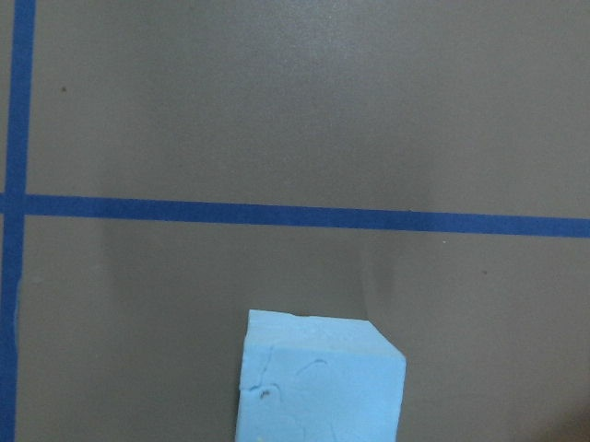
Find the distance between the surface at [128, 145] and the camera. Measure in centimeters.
approx. 21.0 cm

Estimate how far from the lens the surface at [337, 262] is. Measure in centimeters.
approx. 21.8 cm

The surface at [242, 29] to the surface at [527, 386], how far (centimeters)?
approx. 23.7 cm

